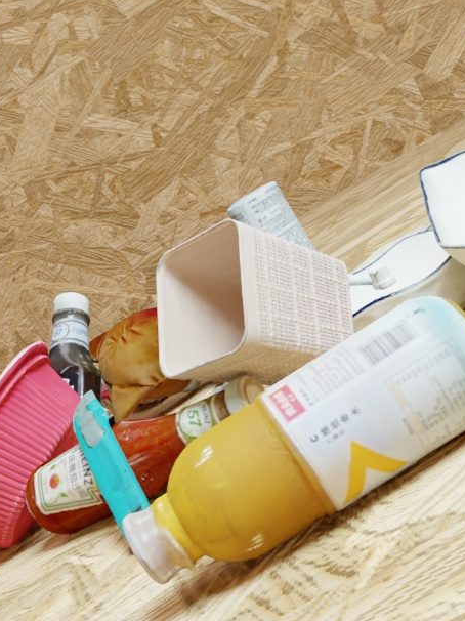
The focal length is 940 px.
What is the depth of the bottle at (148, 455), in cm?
66.4
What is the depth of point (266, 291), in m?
0.60
